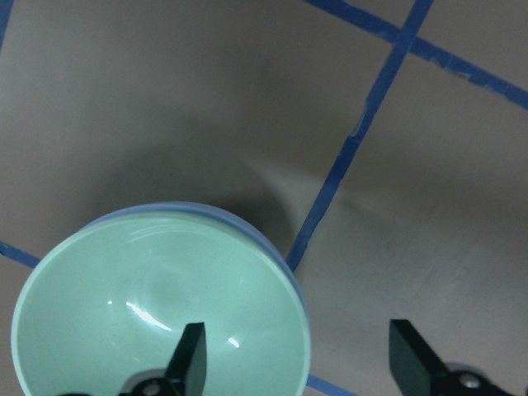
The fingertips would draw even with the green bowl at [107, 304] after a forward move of 8.7 centimetres.
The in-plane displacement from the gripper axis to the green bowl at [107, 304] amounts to 11.7 centimetres to the left and 2.1 centimetres down.
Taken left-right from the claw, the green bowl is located 11.7 centimetres to the left.
